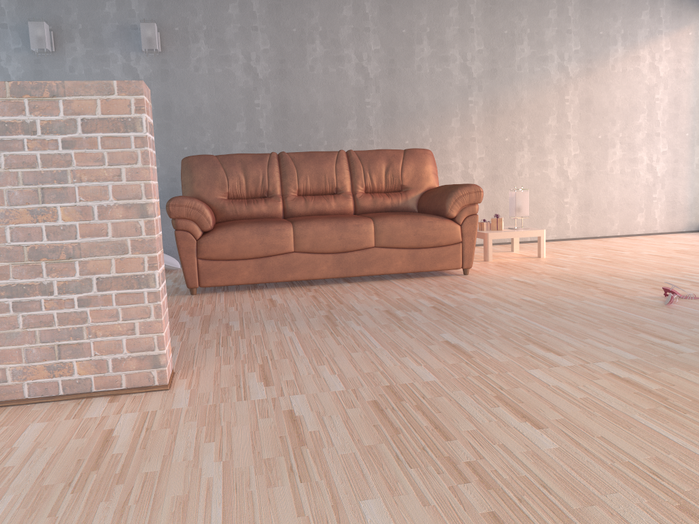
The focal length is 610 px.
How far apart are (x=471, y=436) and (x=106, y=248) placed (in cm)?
132

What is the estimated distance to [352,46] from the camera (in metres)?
5.72

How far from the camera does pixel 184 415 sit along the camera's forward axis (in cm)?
188

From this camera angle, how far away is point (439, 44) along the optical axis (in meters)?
5.88

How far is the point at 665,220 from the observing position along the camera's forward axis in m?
6.62

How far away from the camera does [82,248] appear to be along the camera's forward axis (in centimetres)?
202

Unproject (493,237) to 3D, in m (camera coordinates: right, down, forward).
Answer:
(1.19, -0.20, 5.02)

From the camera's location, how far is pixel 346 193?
4.77 m

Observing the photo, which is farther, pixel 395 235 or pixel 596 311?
pixel 395 235

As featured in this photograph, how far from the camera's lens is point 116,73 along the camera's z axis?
5.33m

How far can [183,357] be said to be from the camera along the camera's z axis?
8.28ft

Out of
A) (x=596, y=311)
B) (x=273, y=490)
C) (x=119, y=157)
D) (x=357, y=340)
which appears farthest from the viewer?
(x=596, y=311)

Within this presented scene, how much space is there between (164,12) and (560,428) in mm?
5064

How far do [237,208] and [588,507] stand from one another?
12.0ft

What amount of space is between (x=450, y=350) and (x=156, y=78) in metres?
4.14

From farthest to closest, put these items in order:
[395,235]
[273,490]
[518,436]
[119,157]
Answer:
[395,235], [119,157], [518,436], [273,490]

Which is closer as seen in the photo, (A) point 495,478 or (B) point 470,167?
(A) point 495,478

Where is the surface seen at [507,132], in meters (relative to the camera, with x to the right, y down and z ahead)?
(1.60, -1.31, 6.13)

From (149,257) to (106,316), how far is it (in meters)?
0.25

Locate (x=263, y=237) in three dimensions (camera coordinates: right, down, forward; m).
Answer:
(-0.57, -0.17, 4.01)

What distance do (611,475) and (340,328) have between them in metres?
1.66

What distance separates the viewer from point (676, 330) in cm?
264
